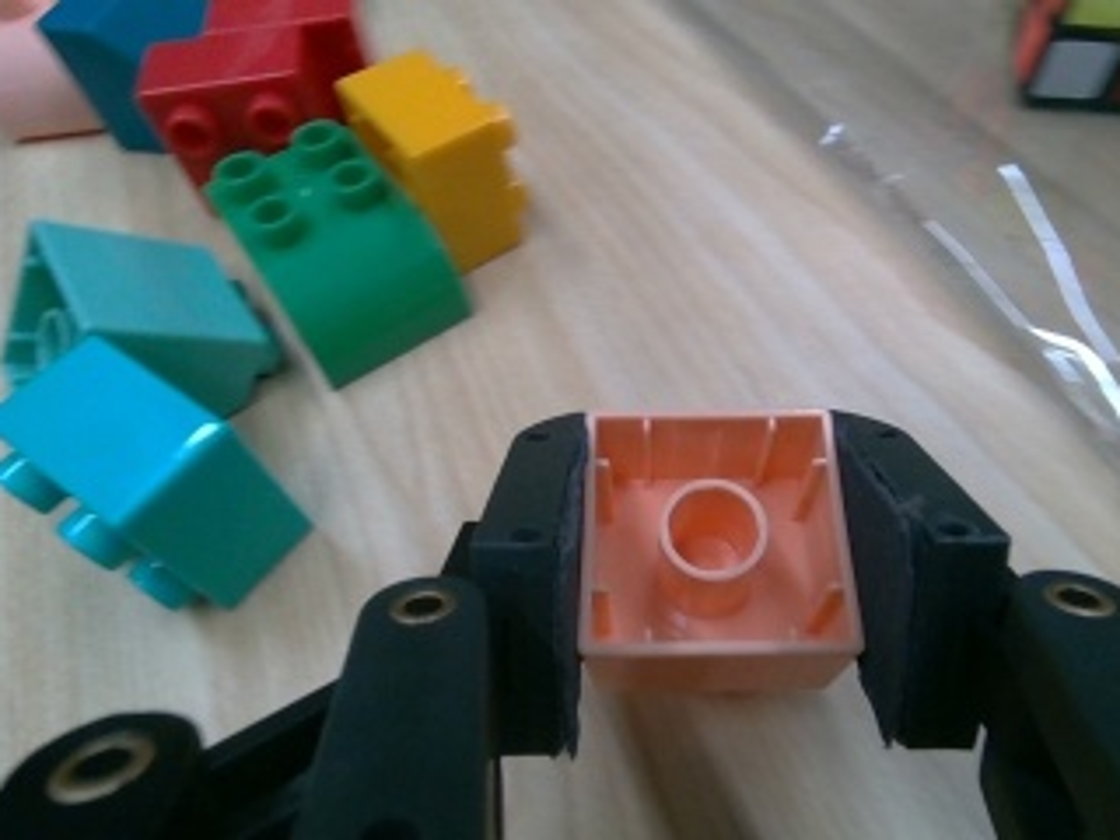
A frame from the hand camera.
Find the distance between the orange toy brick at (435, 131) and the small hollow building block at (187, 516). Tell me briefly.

About 7.9 centimetres, straight-line.

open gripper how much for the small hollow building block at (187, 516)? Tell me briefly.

2.4 centimetres or so.

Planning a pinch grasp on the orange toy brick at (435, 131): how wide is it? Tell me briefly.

Somewhere near 2.4 centimetres.

